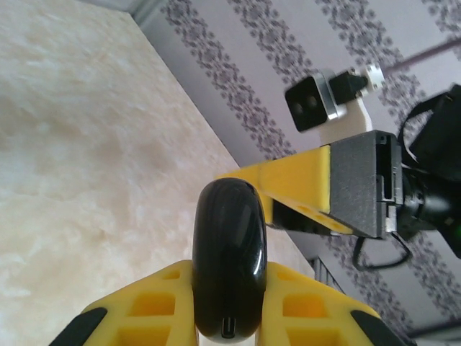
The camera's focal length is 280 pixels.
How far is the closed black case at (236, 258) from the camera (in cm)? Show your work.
True span ≈ 1.9 cm
Edges: (192, 258), (266, 258)
Span in pixels = 266 - 192 = 74 px
Distance from the camera = focal length * true span / span in pixels = 280 * 1.9 / 74 = 7.2 cm
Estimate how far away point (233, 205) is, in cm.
7.6
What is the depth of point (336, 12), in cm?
53.5
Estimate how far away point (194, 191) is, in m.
0.45
